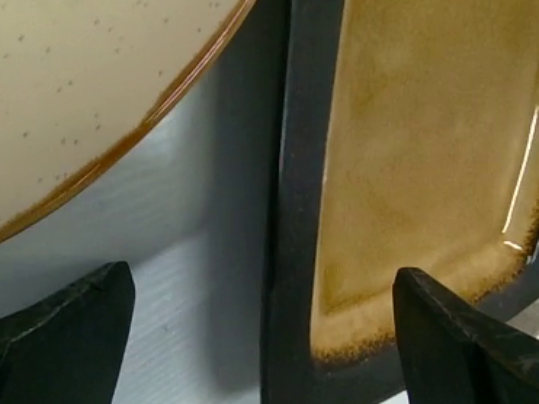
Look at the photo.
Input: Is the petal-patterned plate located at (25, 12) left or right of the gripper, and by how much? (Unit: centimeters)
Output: Probably 4 centimeters left.
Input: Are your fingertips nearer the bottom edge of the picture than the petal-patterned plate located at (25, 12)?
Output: Yes.
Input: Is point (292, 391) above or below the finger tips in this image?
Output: In the image, point (292, 391) is below the finger tips.
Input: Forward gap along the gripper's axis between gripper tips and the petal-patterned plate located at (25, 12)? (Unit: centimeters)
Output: 1 centimeter in the pointing direction.
